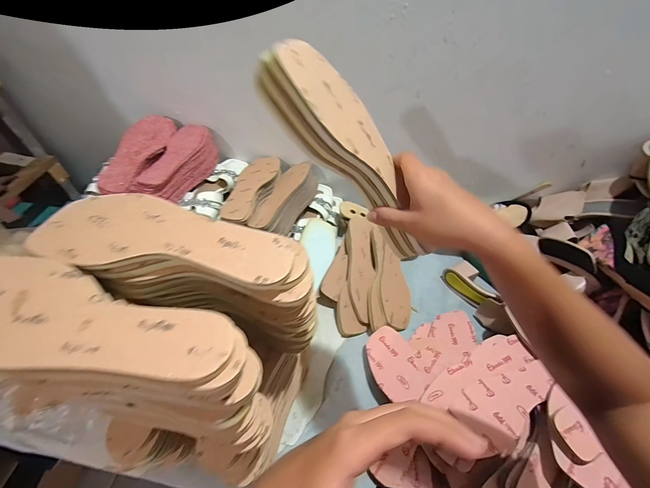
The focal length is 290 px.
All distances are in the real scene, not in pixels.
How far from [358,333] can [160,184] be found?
526mm

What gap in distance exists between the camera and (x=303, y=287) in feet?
0.847

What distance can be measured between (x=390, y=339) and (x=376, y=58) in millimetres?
541

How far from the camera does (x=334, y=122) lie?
0.246m

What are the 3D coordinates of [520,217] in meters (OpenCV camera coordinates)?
(0.463, -0.062, 0.688)

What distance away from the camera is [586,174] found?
2.187 feet

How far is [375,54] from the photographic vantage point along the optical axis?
1.808ft

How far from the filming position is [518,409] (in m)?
0.441

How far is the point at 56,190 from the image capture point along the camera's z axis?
1.050 metres

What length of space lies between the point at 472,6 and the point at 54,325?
2.230 ft

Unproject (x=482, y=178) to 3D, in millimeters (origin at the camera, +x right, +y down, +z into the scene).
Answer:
(385, -160, 712)

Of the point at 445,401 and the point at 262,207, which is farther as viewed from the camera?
the point at 262,207

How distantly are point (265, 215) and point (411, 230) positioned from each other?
0.444 m

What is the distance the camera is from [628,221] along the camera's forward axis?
0.577 meters

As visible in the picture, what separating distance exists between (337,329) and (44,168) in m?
0.957

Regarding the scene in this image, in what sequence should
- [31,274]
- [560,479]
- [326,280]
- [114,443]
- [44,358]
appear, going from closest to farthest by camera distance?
[44,358], [31,274], [114,443], [560,479], [326,280]

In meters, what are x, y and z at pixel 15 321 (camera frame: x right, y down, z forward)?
(-0.223, 0.056, 0.209)

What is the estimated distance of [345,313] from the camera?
61.6 centimetres

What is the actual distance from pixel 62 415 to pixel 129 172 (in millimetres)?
477

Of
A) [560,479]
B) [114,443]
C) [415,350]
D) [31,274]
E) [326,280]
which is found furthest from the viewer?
[326,280]

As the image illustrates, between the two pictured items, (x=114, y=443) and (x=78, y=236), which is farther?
(x=114, y=443)

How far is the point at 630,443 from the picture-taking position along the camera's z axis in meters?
0.223

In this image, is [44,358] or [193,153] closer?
[44,358]
